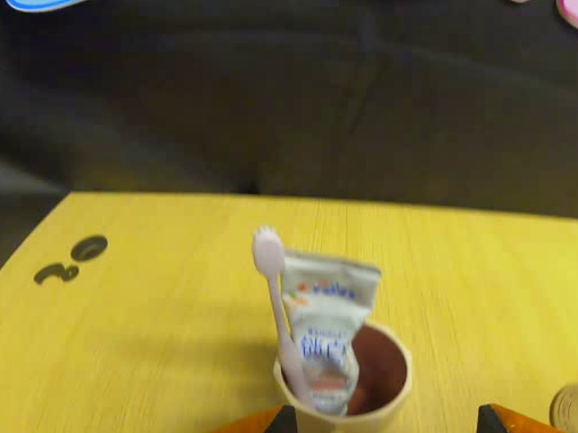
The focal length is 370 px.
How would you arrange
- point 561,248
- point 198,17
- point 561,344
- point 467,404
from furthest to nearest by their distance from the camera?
1. point 561,248
2. point 198,17
3. point 561,344
4. point 467,404

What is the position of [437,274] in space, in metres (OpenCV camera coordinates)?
(0.161, 0.072, 0.369)

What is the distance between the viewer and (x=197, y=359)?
0.288 metres

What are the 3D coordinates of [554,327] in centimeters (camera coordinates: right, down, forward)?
(26.5, 12.8, 28.1)

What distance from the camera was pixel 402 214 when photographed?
0.478 metres

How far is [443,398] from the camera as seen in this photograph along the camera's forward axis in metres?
0.234

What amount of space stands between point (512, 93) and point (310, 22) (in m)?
0.229

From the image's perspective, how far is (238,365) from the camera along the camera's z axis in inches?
11.13

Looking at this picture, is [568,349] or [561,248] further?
[561,248]

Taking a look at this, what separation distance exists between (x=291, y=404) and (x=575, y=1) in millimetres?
455

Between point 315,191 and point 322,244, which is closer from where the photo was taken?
point 322,244

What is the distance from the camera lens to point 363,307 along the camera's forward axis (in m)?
0.178

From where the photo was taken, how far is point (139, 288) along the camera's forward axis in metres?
0.370

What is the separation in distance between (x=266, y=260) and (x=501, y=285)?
1.034 feet

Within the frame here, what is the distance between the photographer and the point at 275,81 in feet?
1.194

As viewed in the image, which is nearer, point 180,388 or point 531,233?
point 180,388

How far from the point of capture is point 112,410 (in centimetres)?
23.7

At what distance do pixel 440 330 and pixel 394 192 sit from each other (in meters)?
0.228

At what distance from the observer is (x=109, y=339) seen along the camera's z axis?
30.6 cm

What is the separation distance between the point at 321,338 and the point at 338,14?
315 millimetres

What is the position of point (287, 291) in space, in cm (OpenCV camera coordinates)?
(-0.2, 4.1, 17.4)

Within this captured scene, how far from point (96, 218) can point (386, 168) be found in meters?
0.419

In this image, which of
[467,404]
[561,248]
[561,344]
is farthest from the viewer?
[561,248]
